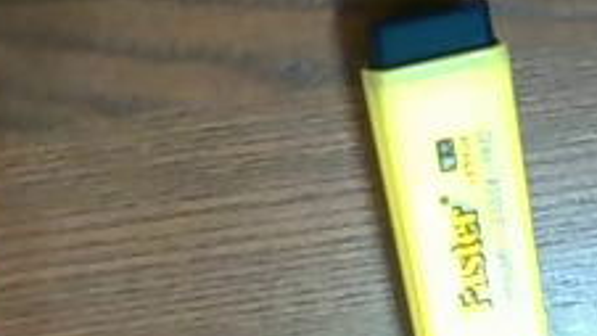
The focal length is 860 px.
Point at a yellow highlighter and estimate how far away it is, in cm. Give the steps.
Position in the image: (439, 78)
Edges: (411, 307), (539, 285)
Size in pixels = √((539 - 411)² + (307 - 285)²) = 130 px
True size ≈ 2.4 cm
Depth = focal length × true size / size in pixels = 860 × 2.4 / 130 = 15.9 cm
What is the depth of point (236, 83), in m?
0.157
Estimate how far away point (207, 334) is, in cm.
16.8
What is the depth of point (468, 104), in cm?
14.9
